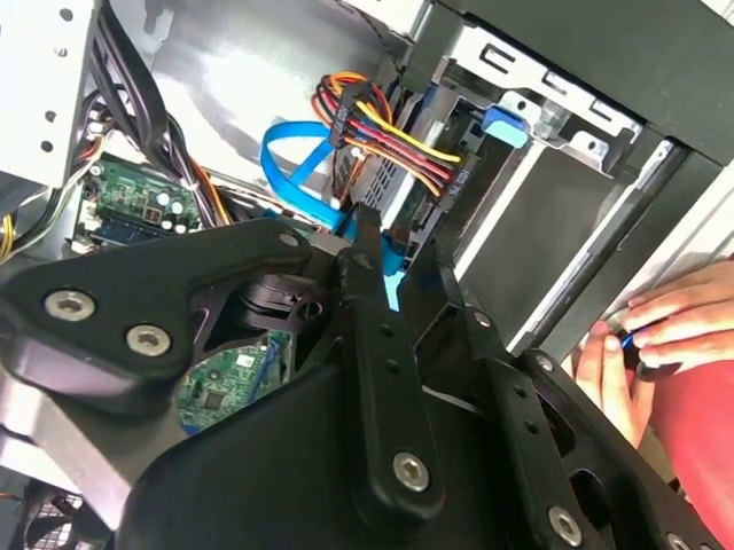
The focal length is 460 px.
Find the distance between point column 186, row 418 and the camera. Its depth is about 409 mm.
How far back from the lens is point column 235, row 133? Looks like 308 mm.
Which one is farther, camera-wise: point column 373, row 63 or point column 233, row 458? Looks like point column 373, row 63.
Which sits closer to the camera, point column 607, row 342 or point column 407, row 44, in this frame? Point column 407, row 44, by the look of it.
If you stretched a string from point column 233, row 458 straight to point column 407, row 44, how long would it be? Roughly 141 mm.
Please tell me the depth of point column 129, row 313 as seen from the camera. It's about 72 mm away.
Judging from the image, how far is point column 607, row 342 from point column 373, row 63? Roughly 333 mm.
